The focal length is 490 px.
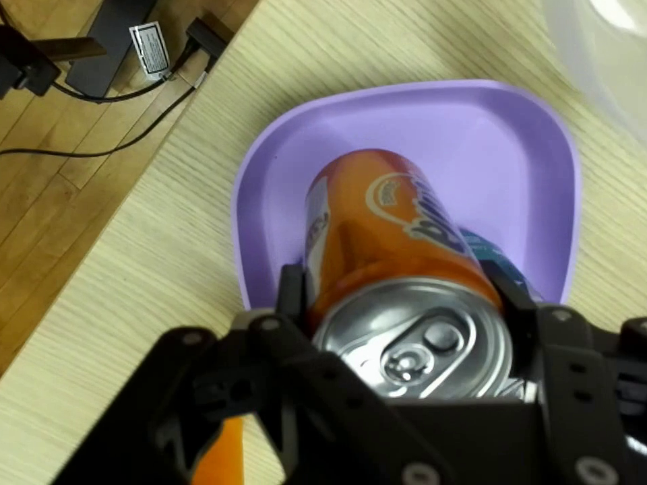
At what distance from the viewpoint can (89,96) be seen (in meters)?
0.913

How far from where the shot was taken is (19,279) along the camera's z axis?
113.4cm

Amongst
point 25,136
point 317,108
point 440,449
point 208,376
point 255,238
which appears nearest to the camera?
point 440,449

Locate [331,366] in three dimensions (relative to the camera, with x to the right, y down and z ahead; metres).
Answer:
(0.001, 0.025, 0.100)

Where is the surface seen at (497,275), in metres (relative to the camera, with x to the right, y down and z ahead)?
(0.053, 0.010, 0.155)

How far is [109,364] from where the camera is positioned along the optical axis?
32.6 centimetres

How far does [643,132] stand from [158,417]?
22.8cm

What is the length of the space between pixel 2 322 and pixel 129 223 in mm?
1144

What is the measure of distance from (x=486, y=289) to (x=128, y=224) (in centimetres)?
22.2

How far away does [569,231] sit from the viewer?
10.96 inches

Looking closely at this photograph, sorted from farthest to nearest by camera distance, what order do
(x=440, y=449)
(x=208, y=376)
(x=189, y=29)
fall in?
(x=189, y=29) > (x=208, y=376) > (x=440, y=449)

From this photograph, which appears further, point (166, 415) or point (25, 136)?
point (25, 136)

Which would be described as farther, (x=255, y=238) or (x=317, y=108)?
(x=255, y=238)

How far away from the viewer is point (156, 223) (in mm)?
287

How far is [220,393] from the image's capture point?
4.52 inches

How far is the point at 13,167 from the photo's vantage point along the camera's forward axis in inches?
40.07

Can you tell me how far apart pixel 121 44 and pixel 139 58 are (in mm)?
41

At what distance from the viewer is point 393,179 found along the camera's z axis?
169mm

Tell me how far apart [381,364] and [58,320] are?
0.259m

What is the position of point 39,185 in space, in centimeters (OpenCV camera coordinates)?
(-61.4, -12.3, 103.6)

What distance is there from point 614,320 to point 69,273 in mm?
1120

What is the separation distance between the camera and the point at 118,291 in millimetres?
304

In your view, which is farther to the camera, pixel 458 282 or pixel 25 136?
pixel 25 136
